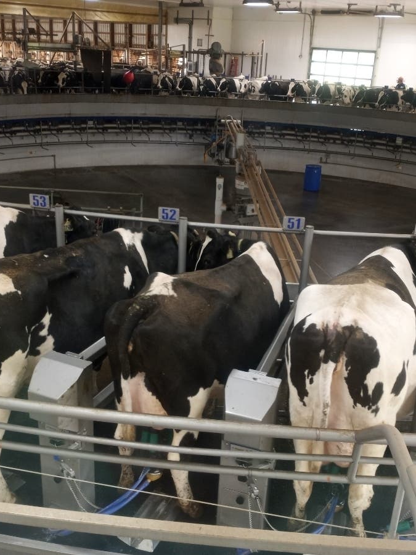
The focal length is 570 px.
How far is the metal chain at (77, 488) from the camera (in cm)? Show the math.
Edge pixels: (62, 459), (88, 511)
Actual span ~ 30.1 cm
Span in pixels = sqrt((88 - 62)**2 + (511 - 459)**2) = 58 px
Distance from the camera = focal length * actual span / span in pixels = 570 * 30.1 / 58 = 295.8 cm
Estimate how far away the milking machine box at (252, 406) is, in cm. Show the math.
Edge pixels: (253, 370), (253, 449)
Actual span ~ 35.3 cm
Span in pixels = 449 - 370 = 79 px
Distance from the camera = focal length * actual span / span in pixels = 570 * 35.3 / 79 = 254.7 cm
